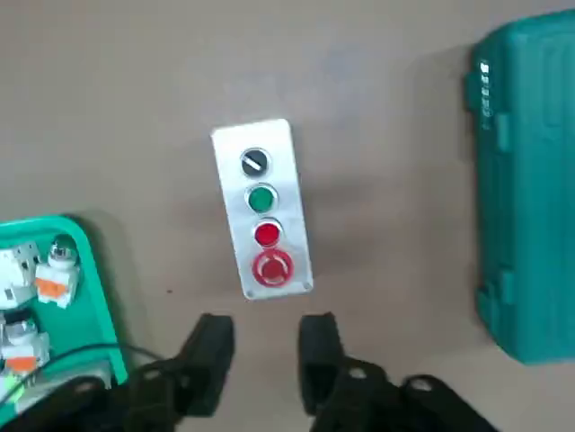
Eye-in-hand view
Comparing the smaller red button at <266, 234> and the red emergency stop button at <272, 269>, the physically smaller object is the smaller red button.
Along the image's vertical axis, the green button at <260, 200> is displaced from the red emergency stop button at <272, 269> in this direction: up.
camera-frame move from the smaller red button at <266, 234> to the red emergency stop button at <272, 269>: 6 millimetres to the right, 33 millimetres down and 2 millimetres back
